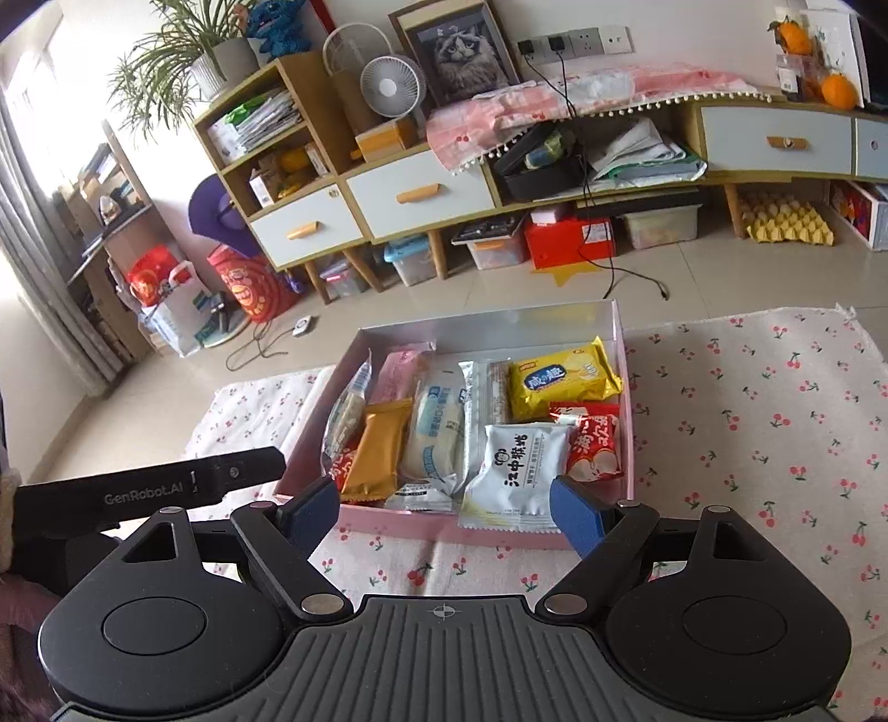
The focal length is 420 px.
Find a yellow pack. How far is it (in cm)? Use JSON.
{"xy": [575, 374], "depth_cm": 29.8}
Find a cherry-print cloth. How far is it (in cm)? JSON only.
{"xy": [760, 415], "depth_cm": 23.7}
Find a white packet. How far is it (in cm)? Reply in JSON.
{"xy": [522, 455], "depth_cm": 23.9}
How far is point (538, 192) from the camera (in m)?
0.895
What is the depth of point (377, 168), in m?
0.938
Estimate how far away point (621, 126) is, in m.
0.829
